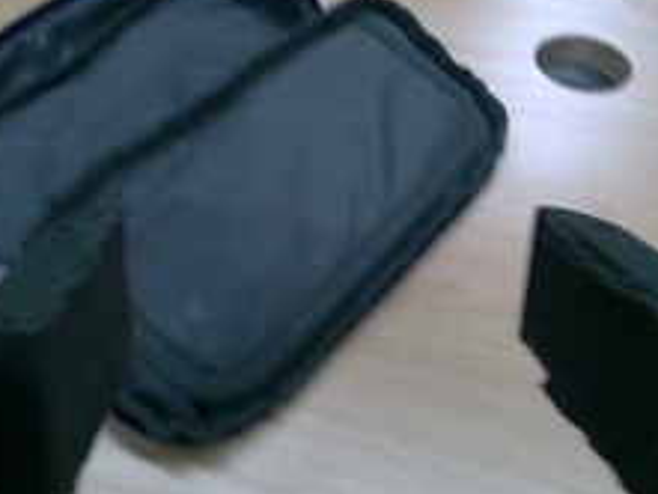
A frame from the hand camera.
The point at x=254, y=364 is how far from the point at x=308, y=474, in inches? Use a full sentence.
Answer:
A straight line from the point at x=308, y=474 to the point at x=254, y=364 would be 1.6 inches long.
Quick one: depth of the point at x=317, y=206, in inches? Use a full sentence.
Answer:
The z-distance from the camera to the point at x=317, y=206 is 10.6 inches.
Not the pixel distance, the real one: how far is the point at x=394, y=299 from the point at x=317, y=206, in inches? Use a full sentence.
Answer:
The actual distance between the point at x=394, y=299 and the point at x=317, y=206 is close to 1.9 inches.
